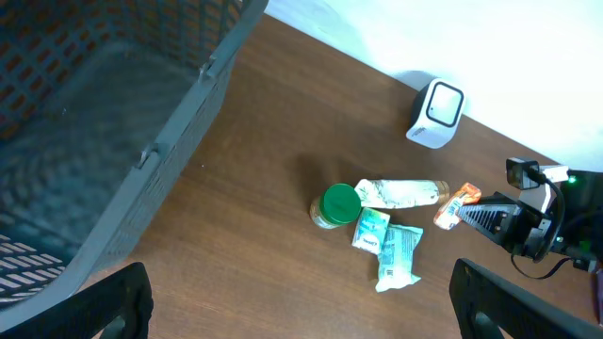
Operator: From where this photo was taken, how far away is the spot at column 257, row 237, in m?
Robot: 0.533
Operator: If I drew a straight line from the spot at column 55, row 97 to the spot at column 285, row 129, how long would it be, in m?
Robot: 0.393
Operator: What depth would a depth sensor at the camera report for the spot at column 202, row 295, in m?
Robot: 0.483
